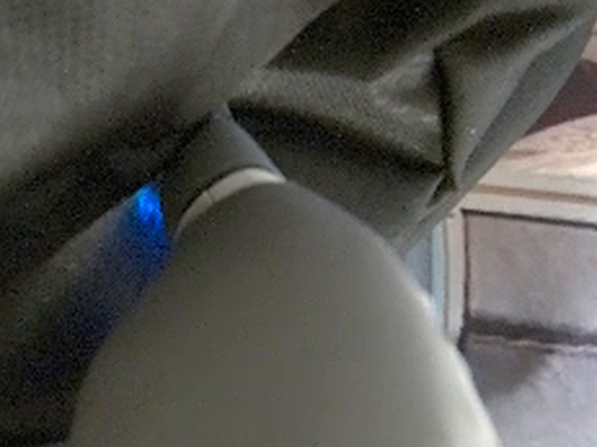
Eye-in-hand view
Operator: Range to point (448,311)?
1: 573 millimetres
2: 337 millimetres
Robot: 2
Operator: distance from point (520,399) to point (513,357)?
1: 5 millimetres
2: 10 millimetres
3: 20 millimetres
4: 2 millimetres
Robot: 3
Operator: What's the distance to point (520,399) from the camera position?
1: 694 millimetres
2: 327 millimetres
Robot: 2
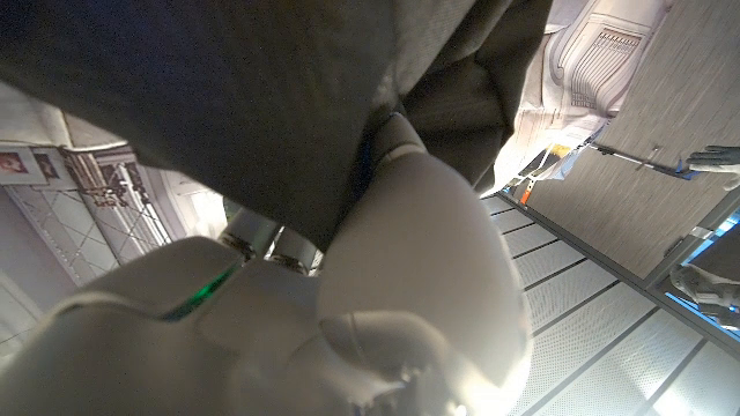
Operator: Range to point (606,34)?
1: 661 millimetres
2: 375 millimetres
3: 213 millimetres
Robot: 1
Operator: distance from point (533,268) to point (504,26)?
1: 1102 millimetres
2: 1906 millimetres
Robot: 2
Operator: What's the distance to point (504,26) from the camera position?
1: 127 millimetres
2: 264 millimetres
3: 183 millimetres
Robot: 1
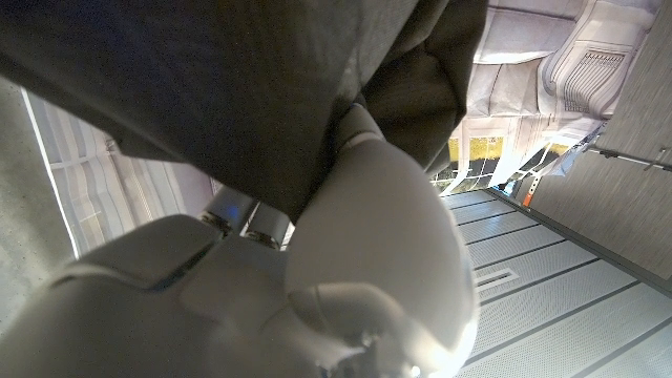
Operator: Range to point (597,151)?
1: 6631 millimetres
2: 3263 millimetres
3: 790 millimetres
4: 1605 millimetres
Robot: 4
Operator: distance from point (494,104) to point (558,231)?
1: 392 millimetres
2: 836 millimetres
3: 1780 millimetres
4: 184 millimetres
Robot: 3
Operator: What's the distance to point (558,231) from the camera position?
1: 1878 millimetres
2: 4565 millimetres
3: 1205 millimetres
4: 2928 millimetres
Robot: 1
